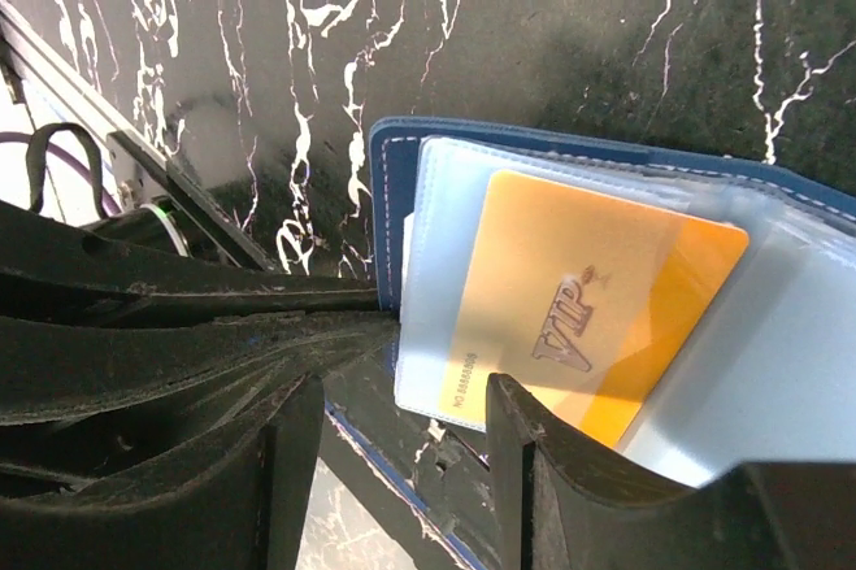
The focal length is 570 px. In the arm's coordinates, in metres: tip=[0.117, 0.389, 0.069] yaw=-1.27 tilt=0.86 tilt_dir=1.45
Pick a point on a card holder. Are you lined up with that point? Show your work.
Card holder: pixel (824, 370)
Where the gripper would land, going straight down: (440, 359)
Offset right in the picture ≈ 0.080 m
Offset up in the picture ≈ 0.023 m
Picture right, in the arm's axes = (cos(yaw), sin(yaw)) = (cos(-1.27), sin(-1.27)) = (0.296, -0.955)
Picture up, in the arm's axes = (-sin(yaw), cos(yaw)) = (0.955, 0.296)
Move = offset right × picture right + offset up × picture up = 0.080 × (0.296, -0.955) + 0.023 × (0.955, 0.296) = (0.046, -0.070) m
Goal = tip + move = (0.117, 0.389) + (0.046, -0.070) = (0.163, 0.319) m
Distance to move = √(0.046² + (-0.070)²) = 0.084 m
Lined up (within 0.02 m)? 0.084 ≥ 0.02, so no
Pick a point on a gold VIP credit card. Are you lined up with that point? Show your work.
Gold VIP credit card: pixel (599, 272)
Where the gripper would land, going straight down: (440, 359)
Offset right in the picture ≈ 0.035 m
Offset up in the picture ≈ 0.035 m
Picture right, in the arm's axes = (cos(yaw), sin(yaw)) = (cos(-1.27), sin(-1.27)) = (0.296, -0.955)
Picture up, in the arm's axes = (-sin(yaw), cos(yaw)) = (0.955, 0.296)
Move = offset right × picture right + offset up × picture up = 0.035 × (0.296, -0.955) + 0.035 × (0.955, 0.296) = (0.044, -0.023) m
Goal = tip + move = (0.117, 0.389) + (0.044, -0.023) = (0.161, 0.366) m
Distance to move = √(0.044² + (-0.023)²) = 0.050 m
Lined up (within 0.02 m)? 0.050 ≥ 0.02, so no
